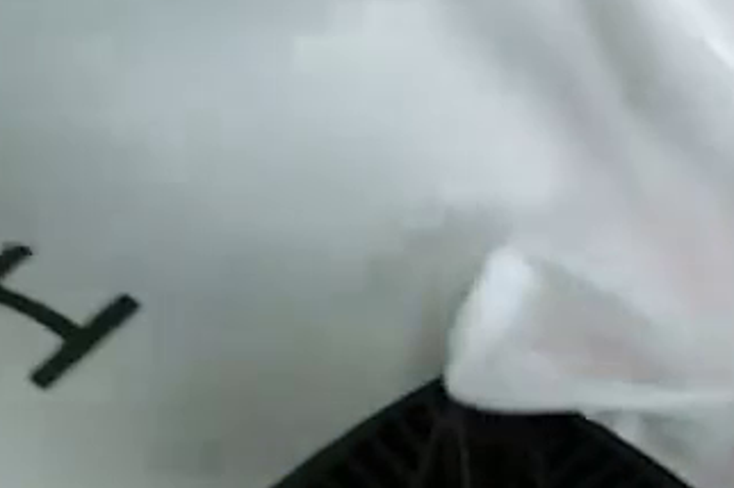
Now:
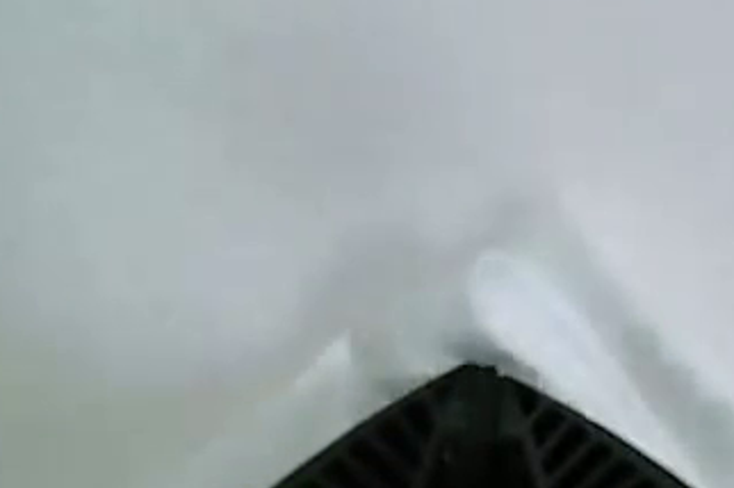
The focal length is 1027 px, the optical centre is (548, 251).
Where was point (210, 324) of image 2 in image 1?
out of view
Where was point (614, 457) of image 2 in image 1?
on the gripper
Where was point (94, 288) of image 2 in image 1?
out of view
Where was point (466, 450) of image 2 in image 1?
on the gripper
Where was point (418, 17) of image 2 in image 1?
out of view
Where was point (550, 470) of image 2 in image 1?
on the gripper
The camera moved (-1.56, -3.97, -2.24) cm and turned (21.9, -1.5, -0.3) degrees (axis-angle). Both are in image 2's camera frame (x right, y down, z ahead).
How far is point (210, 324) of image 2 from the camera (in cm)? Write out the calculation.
Same point in image 1: out of view, so can't triangulate
Estimated depth ≈ 15.5 cm
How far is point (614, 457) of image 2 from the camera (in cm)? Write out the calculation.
Same point in image 1: it moves with the camera, so can't triangulate
Estimated depth ≈ 11.2 cm
